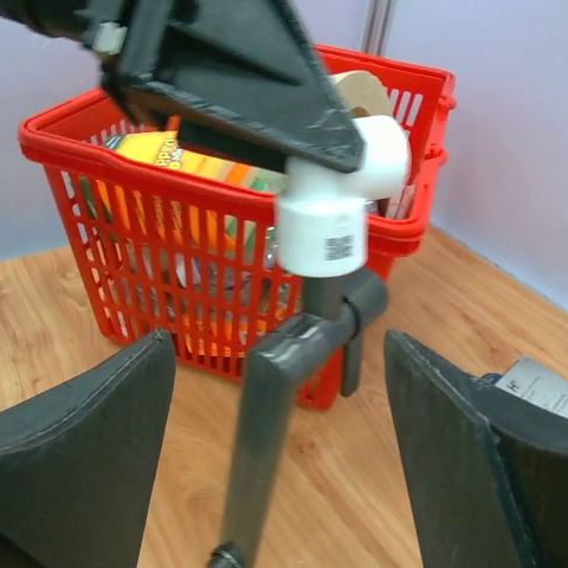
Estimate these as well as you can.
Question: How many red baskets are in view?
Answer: One

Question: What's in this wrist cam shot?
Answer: Dark gripper parts and a white pipe-like fitting in front of a filled red plastic basket on a wood-look surface.

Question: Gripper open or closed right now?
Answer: Open at the lower jaws

Question: I'd like the distance from the camera to the point @ 272,402. Give it in metres. Just the number.
Answer: 0.201

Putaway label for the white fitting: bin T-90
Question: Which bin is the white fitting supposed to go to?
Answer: T-90

